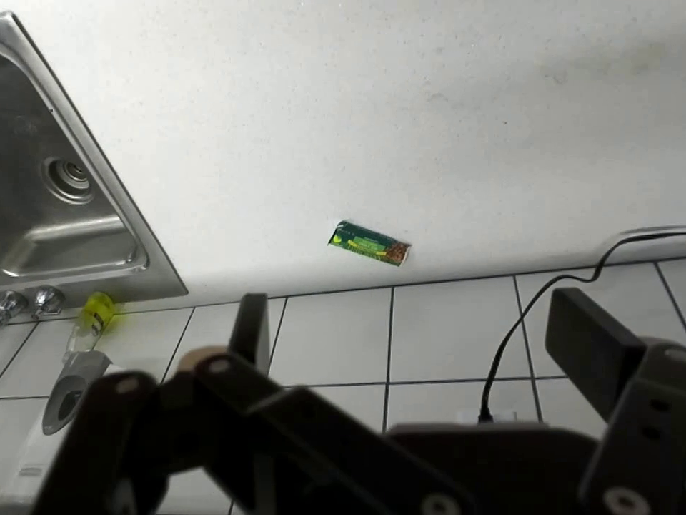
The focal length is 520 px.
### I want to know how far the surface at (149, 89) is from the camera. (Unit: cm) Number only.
73.9

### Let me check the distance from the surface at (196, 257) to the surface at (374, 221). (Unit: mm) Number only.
342

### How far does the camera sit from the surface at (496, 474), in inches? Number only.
3.5

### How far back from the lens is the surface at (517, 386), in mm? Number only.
715

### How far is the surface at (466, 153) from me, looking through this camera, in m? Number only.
0.741

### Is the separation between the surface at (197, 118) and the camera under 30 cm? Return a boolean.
false

